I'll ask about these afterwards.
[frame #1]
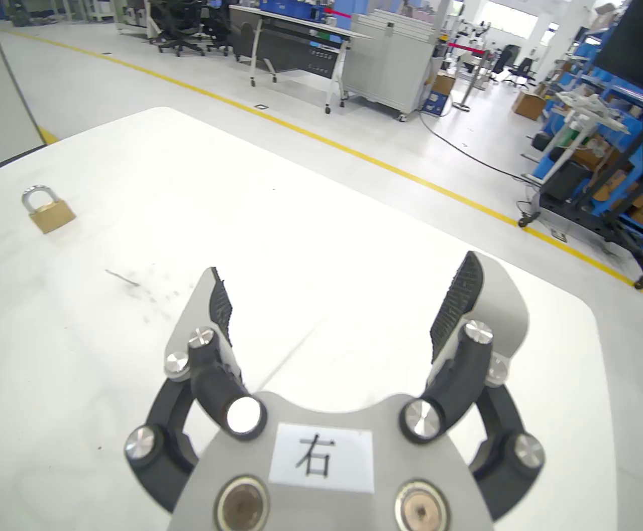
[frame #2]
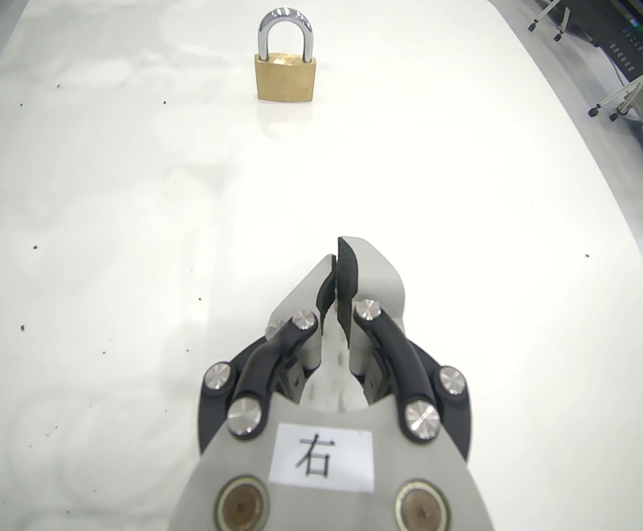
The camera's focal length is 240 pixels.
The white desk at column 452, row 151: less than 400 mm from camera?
Yep
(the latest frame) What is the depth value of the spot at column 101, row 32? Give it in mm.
204
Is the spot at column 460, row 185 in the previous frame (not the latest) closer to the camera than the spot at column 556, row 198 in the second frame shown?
Nope
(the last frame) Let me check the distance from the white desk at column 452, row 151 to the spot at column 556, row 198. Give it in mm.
114
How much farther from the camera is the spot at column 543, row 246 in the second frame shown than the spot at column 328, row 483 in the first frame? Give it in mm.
150
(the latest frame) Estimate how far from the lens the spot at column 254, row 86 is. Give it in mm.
202
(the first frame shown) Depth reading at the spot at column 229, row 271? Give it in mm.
308
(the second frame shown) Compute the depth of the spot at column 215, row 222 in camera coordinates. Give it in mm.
159
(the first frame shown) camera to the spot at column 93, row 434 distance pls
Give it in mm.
184
